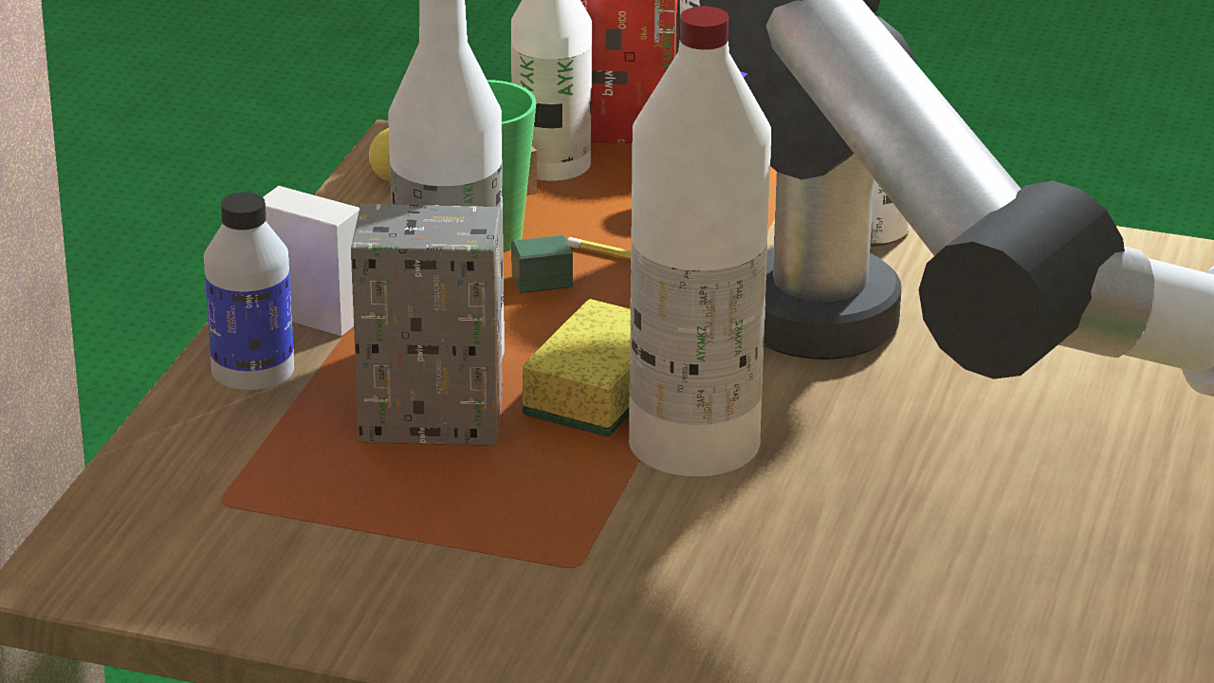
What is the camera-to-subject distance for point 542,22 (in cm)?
234.7

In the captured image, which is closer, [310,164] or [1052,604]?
[1052,604]

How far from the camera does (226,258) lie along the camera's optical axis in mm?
2094

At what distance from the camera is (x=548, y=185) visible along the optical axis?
7.877 ft

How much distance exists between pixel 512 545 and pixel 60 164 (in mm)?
2473

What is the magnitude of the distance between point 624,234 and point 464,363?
0.322 m

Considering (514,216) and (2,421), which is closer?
(514,216)

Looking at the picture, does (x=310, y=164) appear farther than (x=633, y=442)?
Yes

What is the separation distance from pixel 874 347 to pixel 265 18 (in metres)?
2.699

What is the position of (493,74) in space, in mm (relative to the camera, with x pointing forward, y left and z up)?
(4574, 167, 393)

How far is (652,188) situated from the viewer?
195.2 cm

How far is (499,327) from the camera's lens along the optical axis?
207.7cm

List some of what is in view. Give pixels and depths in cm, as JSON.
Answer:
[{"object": "box", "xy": [428, 323], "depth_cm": 202.9}]

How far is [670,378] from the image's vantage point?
2012mm

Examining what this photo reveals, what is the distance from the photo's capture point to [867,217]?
7.099ft

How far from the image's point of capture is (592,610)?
1914 millimetres

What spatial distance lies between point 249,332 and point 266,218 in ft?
0.259

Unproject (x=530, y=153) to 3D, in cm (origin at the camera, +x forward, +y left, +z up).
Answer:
(228.7, 5.6, 13.9)
